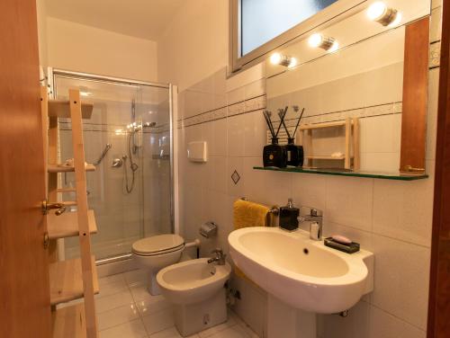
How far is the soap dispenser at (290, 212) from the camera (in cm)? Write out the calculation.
Edge pixels: (289, 198), (288, 230)
Physical span ≈ 16.4 cm
Apparent span = √((289 − 288)² + (230 − 198)²) = 32 px
Focal length ≈ 260 px
Distance = focal length × physical span ÷ apparent span = 260 × 16.4 ÷ 32 = 133.2 cm
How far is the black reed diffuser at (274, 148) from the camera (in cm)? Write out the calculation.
Edge pixels: (282, 109), (281, 167)
Physical span ≈ 30.7 cm
Apparent span = √((282 − 281)² + (167 − 109)²) = 58 px
Distance = focal length × physical span ÷ apparent span = 260 × 30.7 ÷ 58 = 137.6 cm
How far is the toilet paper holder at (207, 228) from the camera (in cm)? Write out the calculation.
Edge pixels: (199, 229), (217, 229)
Physical span ≈ 14.9 cm
Apparent span = 217 − 199 = 18 px
Distance = focal length × physical span ÷ apparent span = 260 × 14.9 ÷ 18 = 215.2 cm
